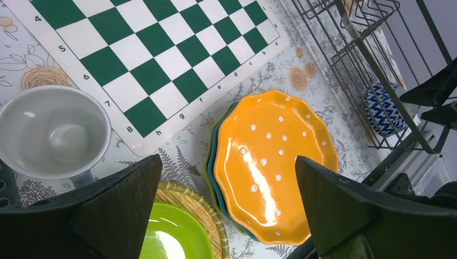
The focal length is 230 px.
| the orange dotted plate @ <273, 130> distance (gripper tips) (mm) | 177 |
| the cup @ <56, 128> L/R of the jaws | left |
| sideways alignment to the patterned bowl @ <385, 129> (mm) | right 308 |
